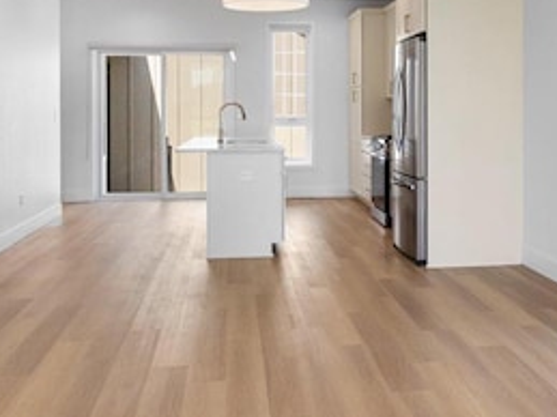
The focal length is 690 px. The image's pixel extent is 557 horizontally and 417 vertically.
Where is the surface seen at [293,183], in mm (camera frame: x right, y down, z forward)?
(210, -357, 9145)

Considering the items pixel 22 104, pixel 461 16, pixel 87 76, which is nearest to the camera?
pixel 461 16

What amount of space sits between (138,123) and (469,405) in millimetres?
6993

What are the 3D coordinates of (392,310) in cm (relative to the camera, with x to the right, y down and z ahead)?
(67, 57, 408)

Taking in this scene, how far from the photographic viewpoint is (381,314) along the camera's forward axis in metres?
4.00

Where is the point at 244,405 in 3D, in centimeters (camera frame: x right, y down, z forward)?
(-13, 75, 283)

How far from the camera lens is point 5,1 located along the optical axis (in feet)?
18.8

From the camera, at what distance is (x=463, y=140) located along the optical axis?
16.3 feet

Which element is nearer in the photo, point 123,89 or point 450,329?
point 450,329

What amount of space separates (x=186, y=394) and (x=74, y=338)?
987 mm

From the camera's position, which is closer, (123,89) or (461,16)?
(461,16)

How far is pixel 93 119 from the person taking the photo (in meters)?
8.77

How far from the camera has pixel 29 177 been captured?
257 inches

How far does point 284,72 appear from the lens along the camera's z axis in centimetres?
896

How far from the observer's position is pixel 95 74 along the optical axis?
8718 millimetres

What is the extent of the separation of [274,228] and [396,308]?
5.69 feet

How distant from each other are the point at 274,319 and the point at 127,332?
31.0 inches

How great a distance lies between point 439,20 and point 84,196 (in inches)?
219

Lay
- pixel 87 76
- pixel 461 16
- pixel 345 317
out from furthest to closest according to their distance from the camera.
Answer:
pixel 87 76 > pixel 461 16 > pixel 345 317

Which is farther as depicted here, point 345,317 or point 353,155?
point 353,155

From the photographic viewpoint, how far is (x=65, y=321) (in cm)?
398

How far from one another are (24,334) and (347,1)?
6.32m

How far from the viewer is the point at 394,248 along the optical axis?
5883 mm
